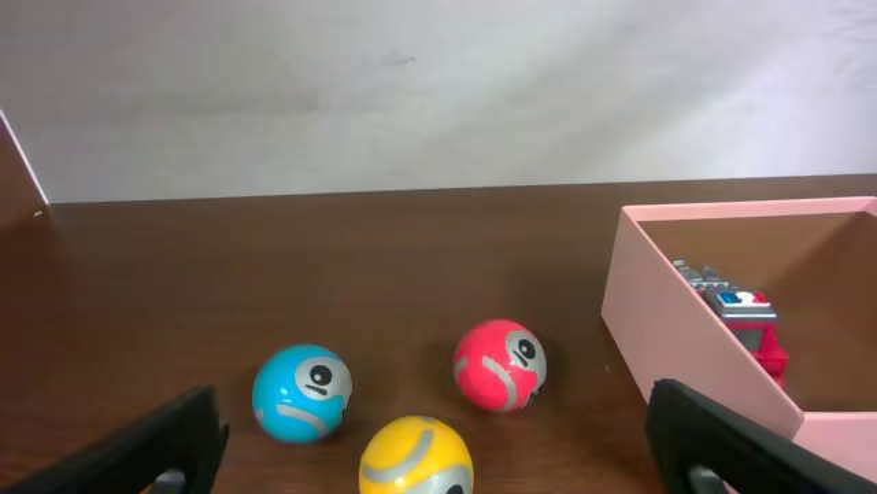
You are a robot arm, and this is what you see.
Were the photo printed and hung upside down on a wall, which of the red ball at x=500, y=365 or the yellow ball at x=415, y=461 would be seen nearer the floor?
The red ball.
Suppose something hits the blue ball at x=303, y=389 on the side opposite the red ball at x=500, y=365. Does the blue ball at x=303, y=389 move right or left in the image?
Right.
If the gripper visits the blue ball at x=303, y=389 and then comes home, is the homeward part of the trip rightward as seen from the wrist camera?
Yes.
